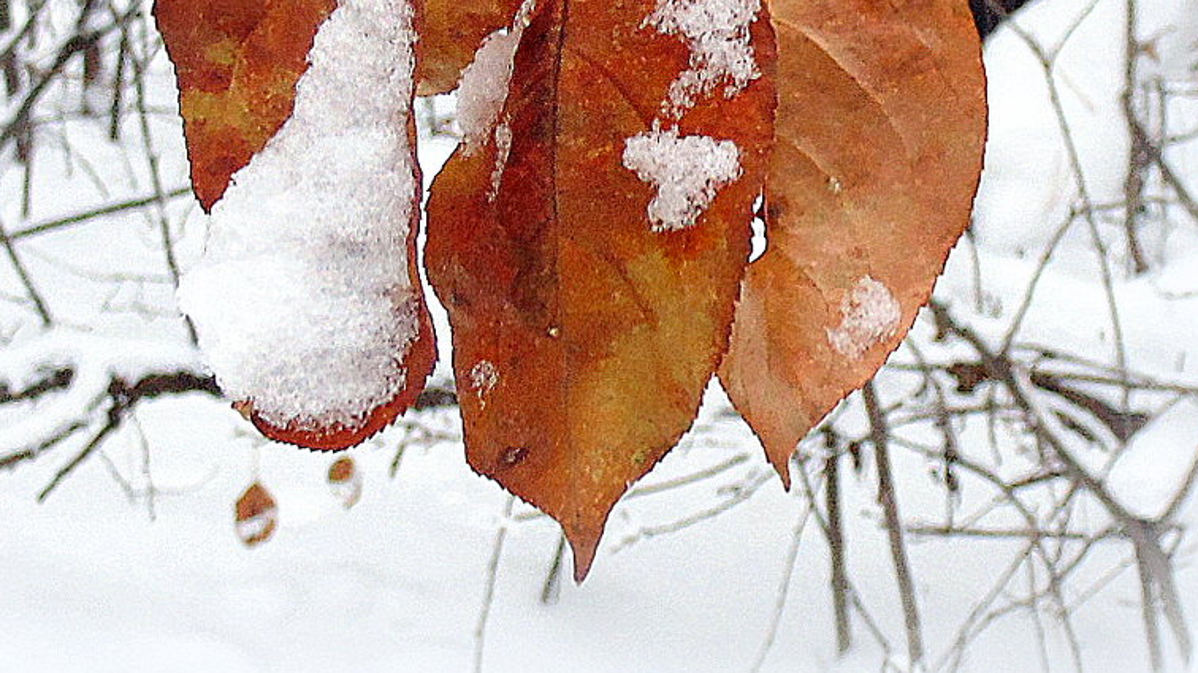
Along the viewing direction, how far away is the hanging leaf cluster at 572,117 (inches)? Answer in a sentence.
Answer:
From where the picture was taken, the hanging leaf cluster at 572,117 is about 6.3 inches away.
